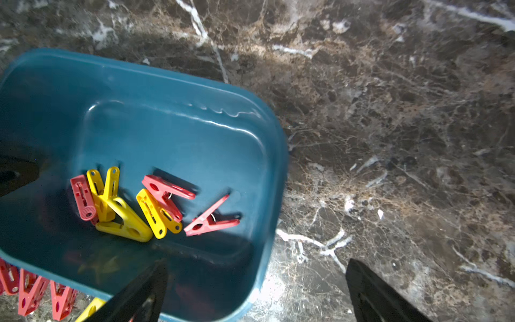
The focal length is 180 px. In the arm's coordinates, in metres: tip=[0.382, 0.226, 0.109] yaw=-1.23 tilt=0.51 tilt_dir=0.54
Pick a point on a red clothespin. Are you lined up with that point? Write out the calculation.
Red clothespin: at (208, 226)
Going straight down, the gripper lands at: (265, 223)
Offset right in the image ≈ -0.057 m
Offset up in the image ≈ -0.003 m
Image right, in the arm's axes = (cos(yaw), sin(yaw)) = (cos(-1.23), sin(-1.23)) = (0.334, -0.942)
Image up, in the arm's axes = (-sin(yaw), cos(yaw)) = (0.942, 0.334)
Move = offset right × image right + offset up × image up = -0.057 × (0.334, -0.942) + (-0.003) × (0.942, 0.334) = (-0.022, 0.053) m
Goal = tip + move = (0.382, 0.226) + (-0.022, 0.053) = (0.360, 0.279) m
Length of the move = √((-0.022)² + 0.053²) = 0.057 m
Lined up (within 0.02 m)? 0.057 ≥ 0.02, so no
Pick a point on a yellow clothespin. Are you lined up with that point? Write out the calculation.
Yellow clothespin: at (159, 220)
Going straight down, the gripper lands at: (265, 223)
Offset right in the image ≈ -0.104 m
Offset up in the image ≈ 0.002 m
Image right, in the arm's axes = (cos(yaw), sin(yaw)) = (cos(-1.23), sin(-1.23)) = (0.334, -0.942)
Image up, in the arm's axes = (-sin(yaw), cos(yaw)) = (0.942, 0.334)
Move = offset right × image right + offset up × image up = -0.104 × (0.334, -0.942) + 0.002 × (0.942, 0.334) = (-0.033, 0.099) m
Goal = tip + move = (0.382, 0.226) + (-0.033, 0.099) = (0.349, 0.325) m
Length of the move = √((-0.033)² + 0.099²) = 0.104 m
Lined up (within 0.02 m)? 0.104 ≥ 0.02, so no
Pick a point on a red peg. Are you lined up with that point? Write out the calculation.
Red peg: at (63, 293)
Going straight down, the gripper lands at: (265, 223)
Offset right in the image ≈ -0.232 m
Offset up in the image ≈ -0.083 m
Image right, in the arm's axes = (cos(yaw), sin(yaw)) = (cos(-1.23), sin(-1.23)) = (0.334, -0.942)
Image up, in the arm's axes = (-sin(yaw), cos(yaw)) = (0.942, 0.334)
Move = offset right × image right + offset up × image up = -0.232 × (0.334, -0.942) + (-0.083) × (0.942, 0.334) = (-0.156, 0.191) m
Goal = tip + move = (0.382, 0.226) + (-0.156, 0.191) = (0.226, 0.417) m
Length of the move = √((-0.156)² + 0.191²) = 0.247 m
Lined up (within 0.02 m)? 0.247 ≥ 0.02, so no
